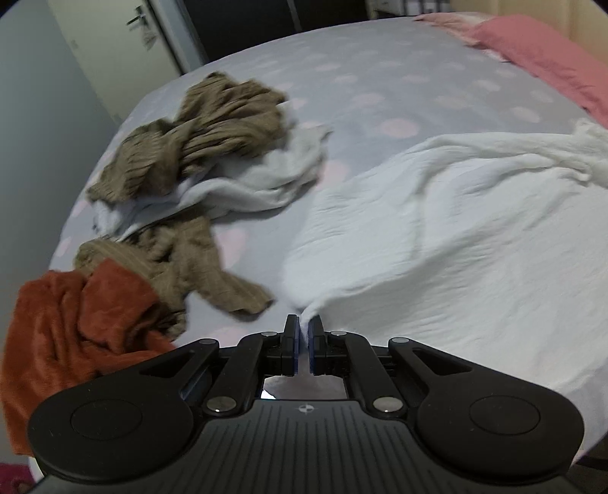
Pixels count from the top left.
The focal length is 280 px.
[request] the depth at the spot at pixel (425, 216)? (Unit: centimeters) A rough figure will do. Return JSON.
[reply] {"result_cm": 33}
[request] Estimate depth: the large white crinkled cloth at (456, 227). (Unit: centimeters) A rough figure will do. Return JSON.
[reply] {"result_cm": 31}
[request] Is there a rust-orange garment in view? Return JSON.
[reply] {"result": true}
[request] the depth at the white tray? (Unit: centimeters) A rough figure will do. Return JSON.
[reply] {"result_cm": null}
